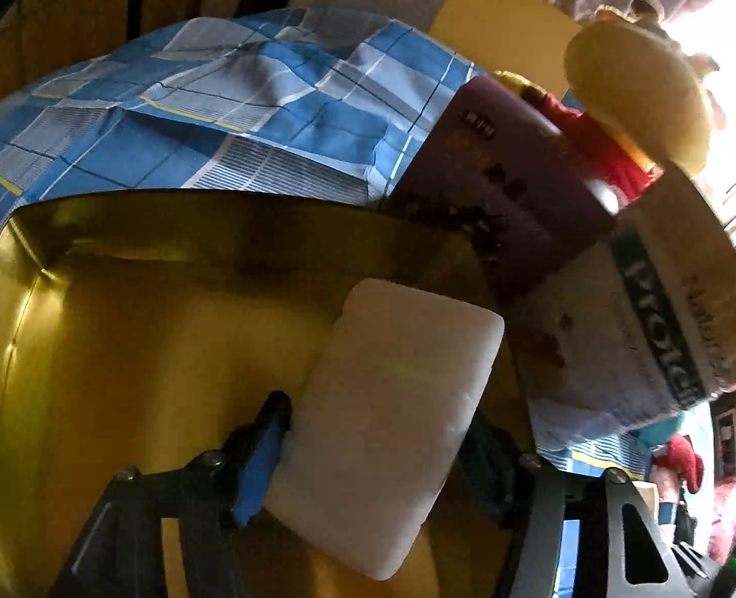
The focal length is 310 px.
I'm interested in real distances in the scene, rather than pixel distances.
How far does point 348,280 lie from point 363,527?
5.19 inches

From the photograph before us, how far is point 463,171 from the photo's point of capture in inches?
5.65

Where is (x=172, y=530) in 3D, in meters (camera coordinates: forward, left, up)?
(0.088, 0.086, -0.100)

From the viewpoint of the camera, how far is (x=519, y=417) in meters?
0.114

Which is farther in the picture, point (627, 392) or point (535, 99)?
point (535, 99)

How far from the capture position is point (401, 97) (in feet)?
1.155

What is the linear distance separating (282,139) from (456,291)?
0.189 meters

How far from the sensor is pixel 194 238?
143 mm

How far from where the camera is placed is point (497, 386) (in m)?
0.128

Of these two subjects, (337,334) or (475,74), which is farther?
(475,74)

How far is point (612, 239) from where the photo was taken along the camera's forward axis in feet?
0.384

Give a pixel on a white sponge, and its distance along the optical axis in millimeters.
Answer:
(393,407), 95 millimeters

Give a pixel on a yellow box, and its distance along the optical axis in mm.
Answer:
(118,366), 116 mm

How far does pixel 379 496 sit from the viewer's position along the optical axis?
0.269 ft

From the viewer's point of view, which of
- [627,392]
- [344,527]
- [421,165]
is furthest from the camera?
[421,165]

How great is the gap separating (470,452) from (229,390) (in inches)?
4.22

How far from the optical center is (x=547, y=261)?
0.154 meters

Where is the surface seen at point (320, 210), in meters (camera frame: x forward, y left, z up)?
(0.140, 0.022, 0.041)

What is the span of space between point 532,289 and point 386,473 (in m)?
0.139
